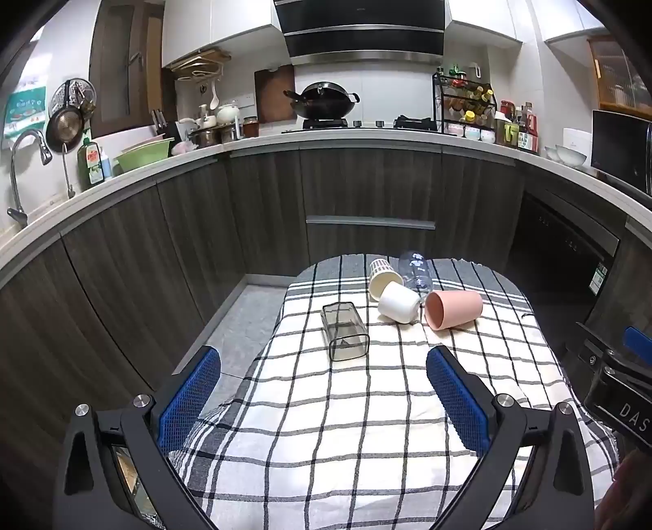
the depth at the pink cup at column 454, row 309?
I'd estimate 0.396 meters.

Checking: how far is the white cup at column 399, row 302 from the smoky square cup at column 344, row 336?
Close to 0.128 meters.

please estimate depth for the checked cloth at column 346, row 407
It's about 0.317 meters away.

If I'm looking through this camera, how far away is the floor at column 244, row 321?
The floor at column 244, row 321 sits about 1.172 meters away.

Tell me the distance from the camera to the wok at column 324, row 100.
I'd estimate 0.934 meters.

